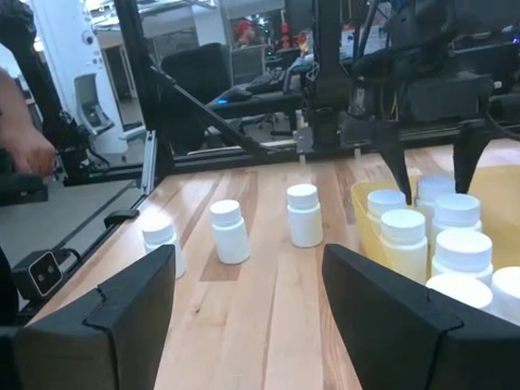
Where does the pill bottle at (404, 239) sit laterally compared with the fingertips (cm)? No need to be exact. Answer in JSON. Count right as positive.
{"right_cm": 16}
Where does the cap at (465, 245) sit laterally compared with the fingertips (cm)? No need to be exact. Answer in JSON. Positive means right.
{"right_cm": 18}
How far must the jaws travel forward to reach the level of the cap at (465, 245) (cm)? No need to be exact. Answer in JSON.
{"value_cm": 14}
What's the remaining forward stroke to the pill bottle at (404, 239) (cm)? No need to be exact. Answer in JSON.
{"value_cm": 18}
